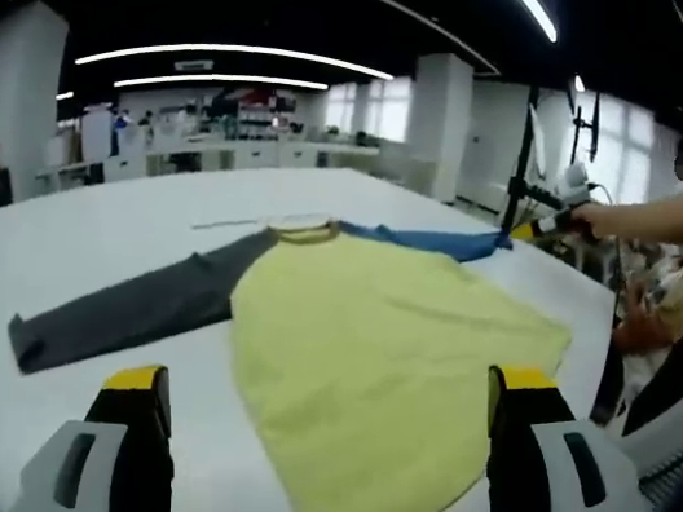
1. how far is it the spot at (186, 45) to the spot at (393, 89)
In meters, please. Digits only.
3.99
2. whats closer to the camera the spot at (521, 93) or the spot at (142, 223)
spot at (142, 223)
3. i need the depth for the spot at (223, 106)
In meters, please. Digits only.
4.81
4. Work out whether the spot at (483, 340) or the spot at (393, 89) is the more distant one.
spot at (393, 89)
